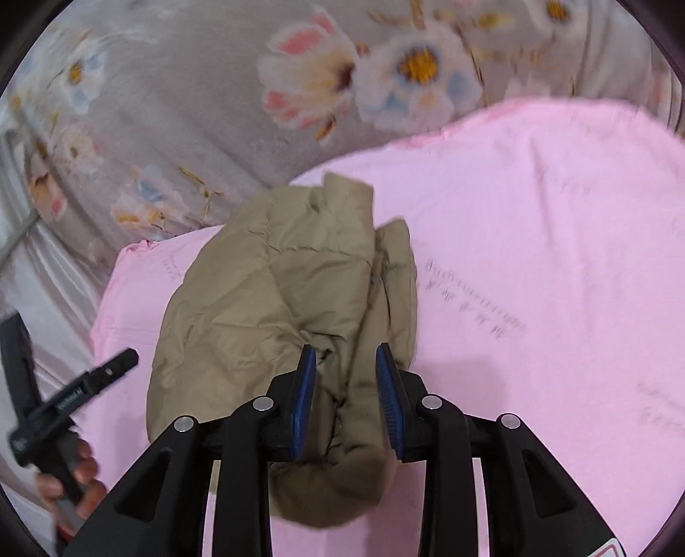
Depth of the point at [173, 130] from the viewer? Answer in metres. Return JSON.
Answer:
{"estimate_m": 0.343}
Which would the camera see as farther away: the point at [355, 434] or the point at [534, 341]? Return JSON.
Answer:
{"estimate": "point at [534, 341]"}
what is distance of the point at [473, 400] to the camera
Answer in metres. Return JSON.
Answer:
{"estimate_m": 0.158}
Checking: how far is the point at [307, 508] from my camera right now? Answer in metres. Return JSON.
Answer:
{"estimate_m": 0.092}
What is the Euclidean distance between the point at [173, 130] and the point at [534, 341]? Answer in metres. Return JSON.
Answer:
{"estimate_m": 0.583}
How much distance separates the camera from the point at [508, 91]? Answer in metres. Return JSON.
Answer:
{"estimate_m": 0.300}
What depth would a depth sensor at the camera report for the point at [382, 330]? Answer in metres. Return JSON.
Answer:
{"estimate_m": 0.156}
